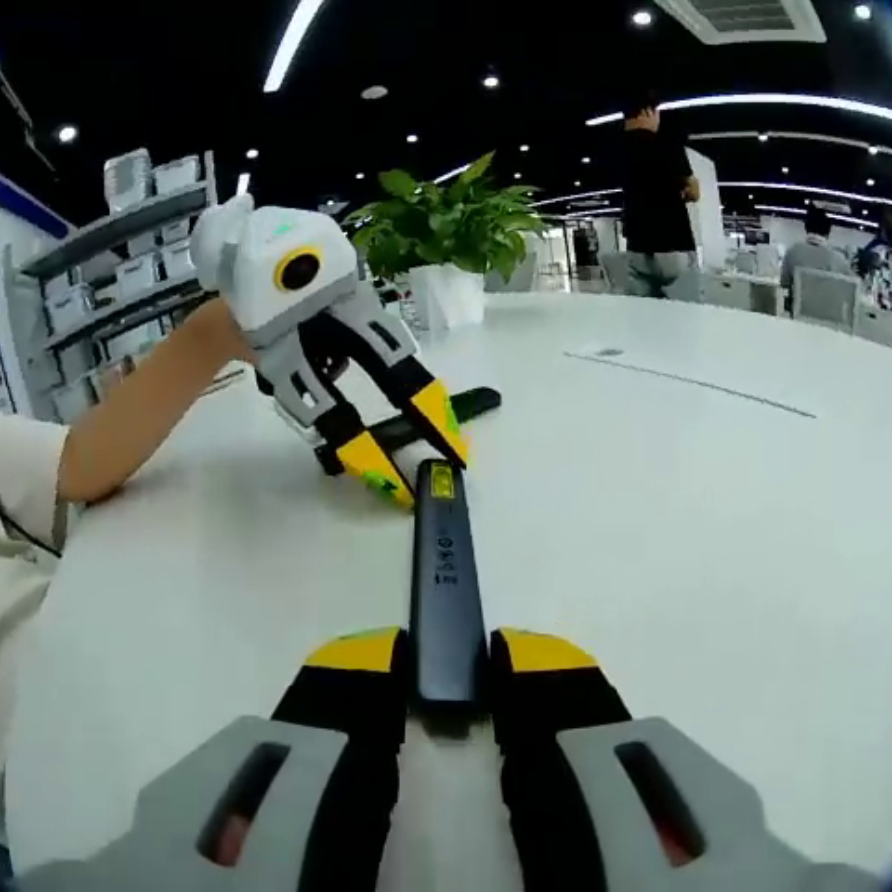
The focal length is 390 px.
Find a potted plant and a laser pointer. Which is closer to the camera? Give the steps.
Potted plant: at (454, 233), depth ≈ 58.2 cm
Laser pointer: at (443, 558), depth ≈ 14.4 cm
Depths: 14.4 < 58.2
Answer: laser pointer
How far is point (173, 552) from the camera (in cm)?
20.3
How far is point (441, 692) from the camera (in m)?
0.10
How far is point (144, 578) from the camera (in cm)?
18.1
